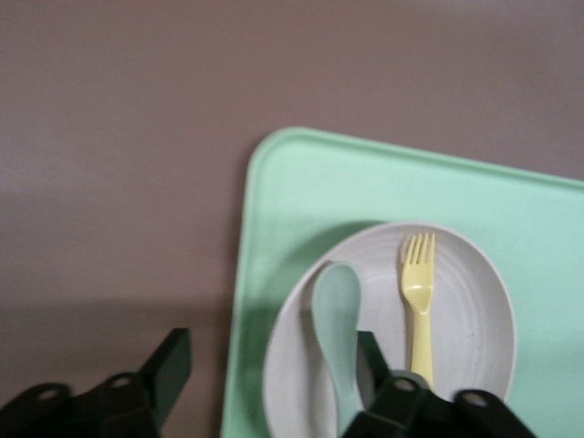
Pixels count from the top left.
Roughly how far is pixel (x=405, y=281) from pixel (x=226, y=151) in the actual scene? Tell me briefly.
Answer: The estimated distance from pixel (x=226, y=151) to pixel (x=405, y=281) is 6.1 in.
In this picture, how far from the camera is pixel (x=226, y=151)? Tell me briefly.
Answer: Measured from the camera, pixel (x=226, y=151) is 9.0 in away.
Which is nearer to us in this shot, pixel (x=424, y=383) or pixel (x=292, y=334)? Tell me briefly.
Answer: Weighing pixel (x=424, y=383) against pixel (x=292, y=334) for camera distance, the nearer is pixel (x=424, y=383).
Is pixel (x=172, y=20) farther from the camera than pixel (x=405, y=281)? Yes or no?
Answer: no
What is the depth value of pixel (x=396, y=362)? Tell me briefly.
Answer: The depth of pixel (x=396, y=362) is 10.3 in.
Give the depth of pixel (x=484, y=197) relative to the camera. Tell me briefly.
Answer: The distance from the camera to pixel (x=484, y=197) is 11.5 in.
